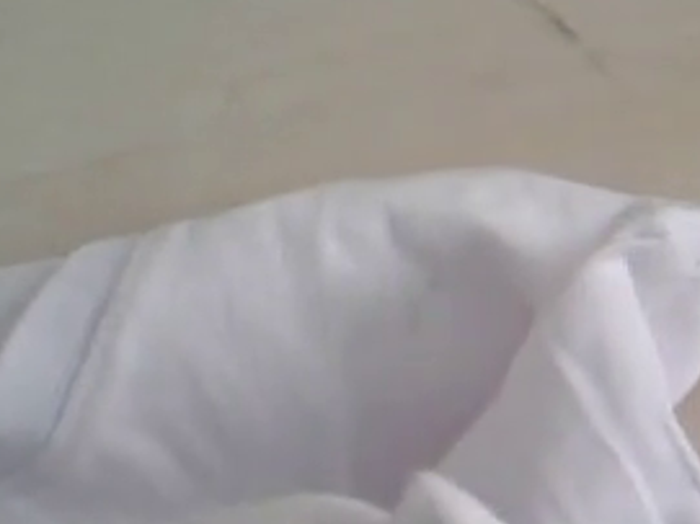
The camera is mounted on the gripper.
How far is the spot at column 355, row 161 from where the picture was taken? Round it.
28 centimetres
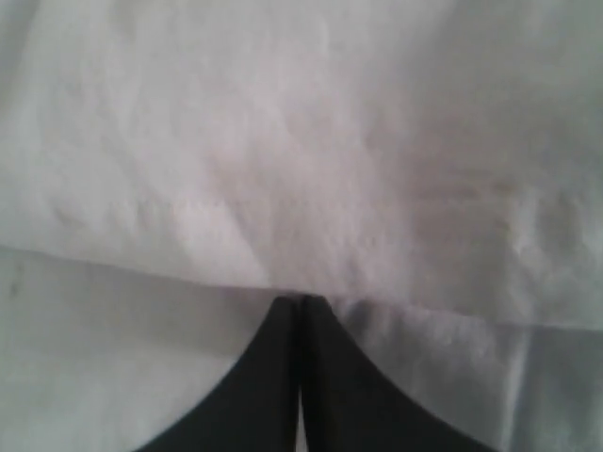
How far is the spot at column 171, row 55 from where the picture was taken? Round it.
14 centimetres
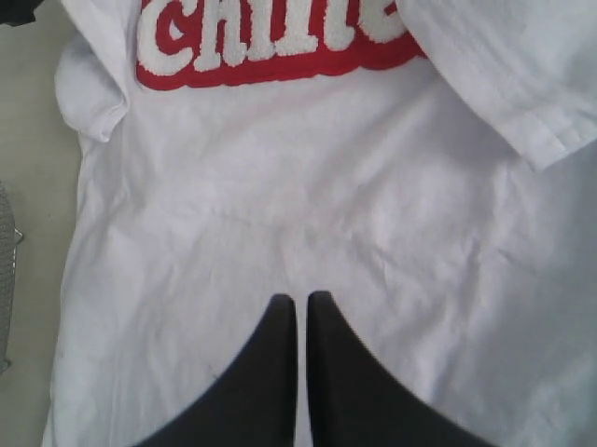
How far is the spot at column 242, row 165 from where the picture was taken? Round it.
28 centimetres
